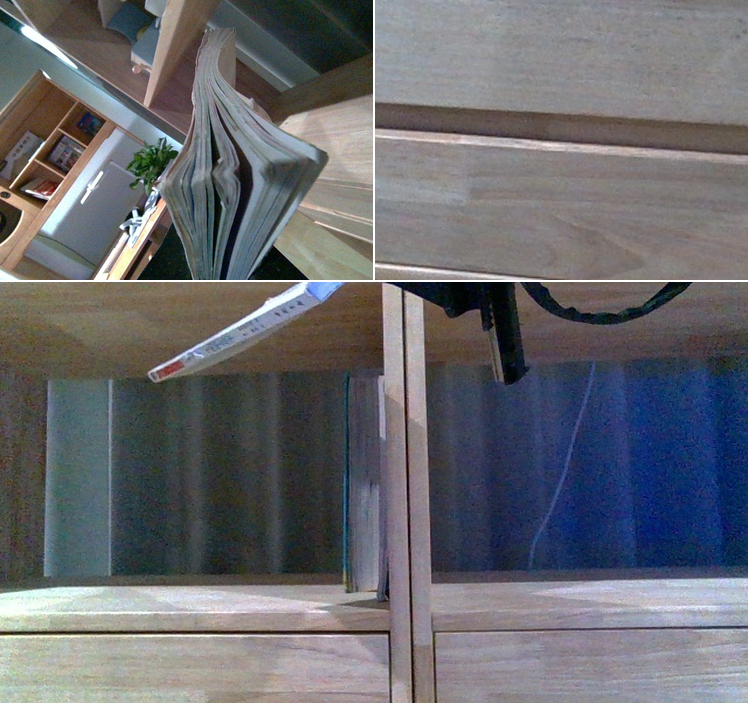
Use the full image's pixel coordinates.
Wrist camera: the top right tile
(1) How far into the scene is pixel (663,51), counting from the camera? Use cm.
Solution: Close to 40.7 centimetres.
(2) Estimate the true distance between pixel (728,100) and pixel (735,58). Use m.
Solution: Around 0.030 metres, point to point.
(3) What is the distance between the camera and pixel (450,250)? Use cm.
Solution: It's roughly 52.3 centimetres from the lens.
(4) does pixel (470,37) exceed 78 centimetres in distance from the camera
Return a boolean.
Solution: false
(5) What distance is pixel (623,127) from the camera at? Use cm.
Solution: Approximately 44.4 centimetres.
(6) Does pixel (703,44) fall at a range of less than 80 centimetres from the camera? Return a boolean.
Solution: true
